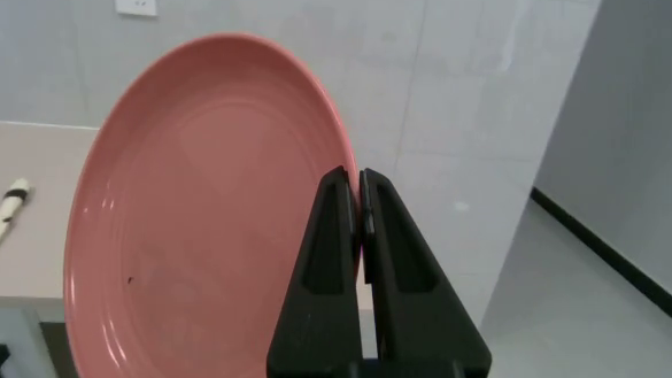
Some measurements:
Of the surface at [517, 322] and the surface at [112, 12], nearest the camera position is the surface at [112, 12].
Of the two, the surface at [16, 16] and the surface at [600, 155], the one nearest the camera is the surface at [16, 16].
The surface at [603, 71] lies at roughly 5.8 feet from the camera.
The distance from the camera to the surface at [470, 241] comes out to 3.9 feet.
